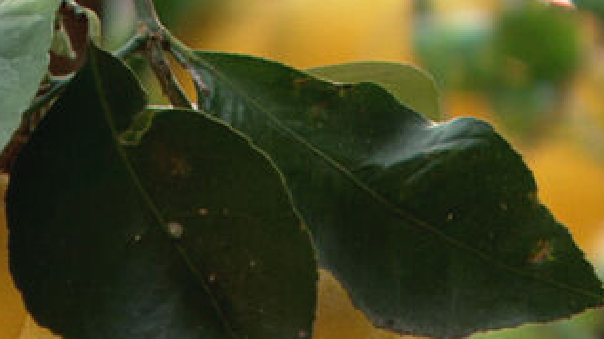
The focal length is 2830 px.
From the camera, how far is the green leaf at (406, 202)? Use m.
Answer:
Approximately 0.658 m.
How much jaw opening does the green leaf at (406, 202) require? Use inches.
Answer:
Close to 1.9 in.
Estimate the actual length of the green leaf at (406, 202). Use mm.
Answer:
My estimate is 106 mm.
